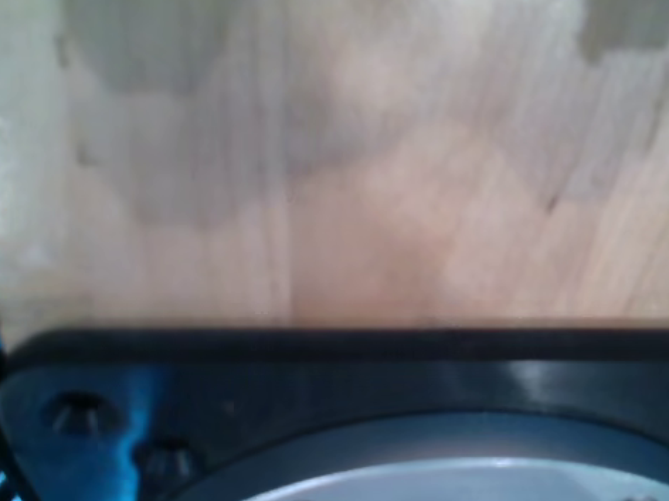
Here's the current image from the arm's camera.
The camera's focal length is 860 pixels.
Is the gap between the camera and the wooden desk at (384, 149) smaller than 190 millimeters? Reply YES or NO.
YES
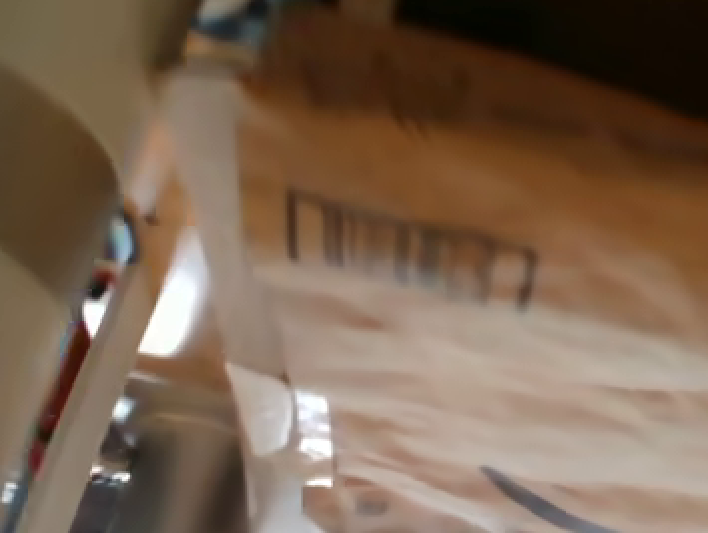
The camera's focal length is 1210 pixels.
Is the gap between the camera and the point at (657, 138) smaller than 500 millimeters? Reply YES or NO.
YES
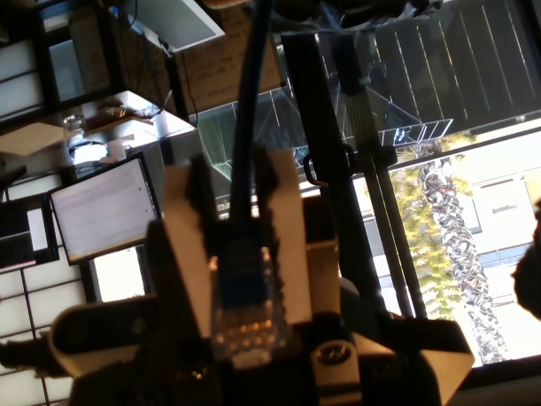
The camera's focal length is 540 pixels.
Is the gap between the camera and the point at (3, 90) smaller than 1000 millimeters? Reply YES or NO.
NO
